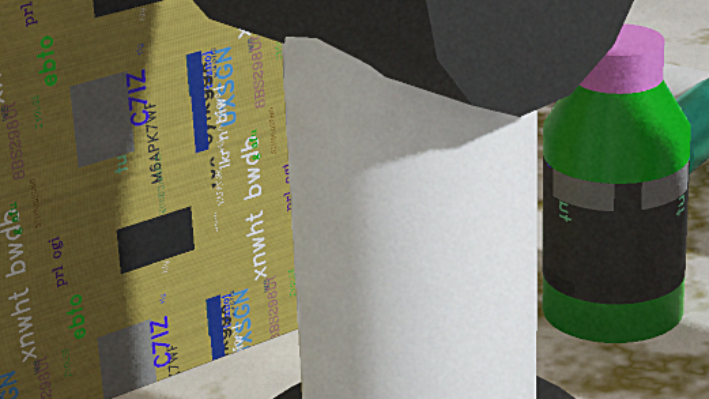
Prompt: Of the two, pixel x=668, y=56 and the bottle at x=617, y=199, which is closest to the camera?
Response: The bottle at x=617, y=199.

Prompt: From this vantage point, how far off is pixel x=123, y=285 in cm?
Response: Pixel x=123, y=285 sits about 64.5 cm away.

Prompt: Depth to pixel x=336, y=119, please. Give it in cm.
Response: 49.0 cm or so.

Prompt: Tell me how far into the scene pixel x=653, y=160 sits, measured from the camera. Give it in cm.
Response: 65.2 cm from the camera.

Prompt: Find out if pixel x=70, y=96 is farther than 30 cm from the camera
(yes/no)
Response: Yes.

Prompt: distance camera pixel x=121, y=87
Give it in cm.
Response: I'd estimate 62.1 cm.

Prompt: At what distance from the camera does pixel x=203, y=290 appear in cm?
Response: The camera is 66.5 cm from pixel x=203, y=290.

